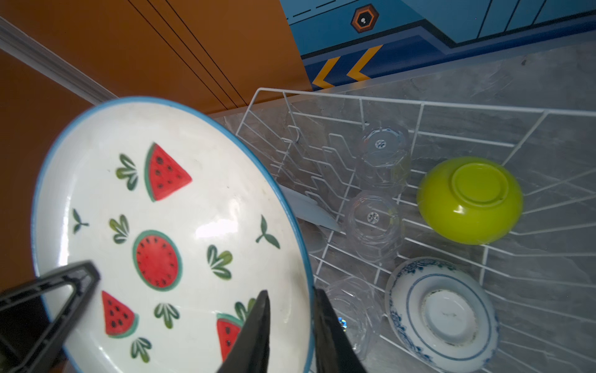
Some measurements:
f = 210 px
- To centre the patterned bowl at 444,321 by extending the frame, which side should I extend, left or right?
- right
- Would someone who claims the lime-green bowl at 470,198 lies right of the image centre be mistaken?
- no
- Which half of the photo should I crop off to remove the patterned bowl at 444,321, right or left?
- right
